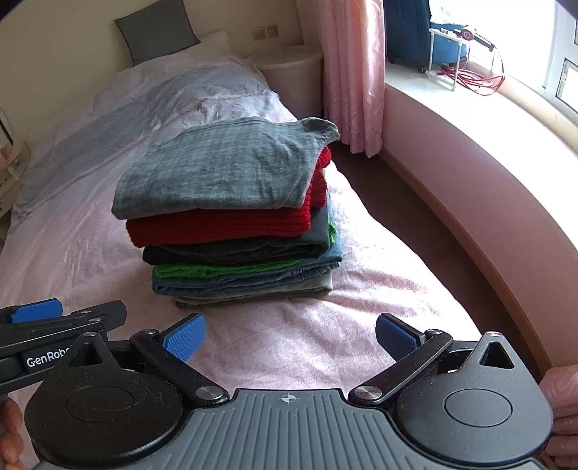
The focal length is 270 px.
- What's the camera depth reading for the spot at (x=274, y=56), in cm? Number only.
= 134.9
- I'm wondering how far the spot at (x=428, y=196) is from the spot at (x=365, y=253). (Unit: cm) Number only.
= 97.4
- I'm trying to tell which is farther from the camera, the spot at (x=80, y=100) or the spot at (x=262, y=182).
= spot at (x=80, y=100)
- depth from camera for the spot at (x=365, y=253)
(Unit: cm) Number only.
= 46.0
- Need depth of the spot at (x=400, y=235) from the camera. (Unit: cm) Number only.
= 116.9
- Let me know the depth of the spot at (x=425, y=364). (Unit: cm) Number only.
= 7.0
